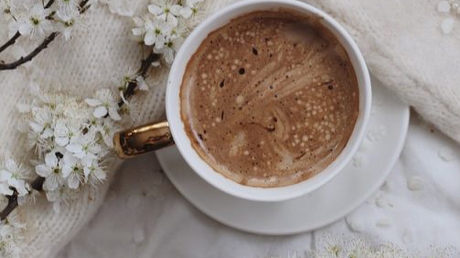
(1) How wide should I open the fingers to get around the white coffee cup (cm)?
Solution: The span of the white coffee cup from edge to edge is 10.5 centimeters.
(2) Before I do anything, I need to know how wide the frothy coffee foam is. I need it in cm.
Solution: Measured across, the frothy coffee foam comes to 9.7 centimeters.
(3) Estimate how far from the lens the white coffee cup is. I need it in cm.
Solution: The white coffee cup is at a depth of 70.4 centimeters.
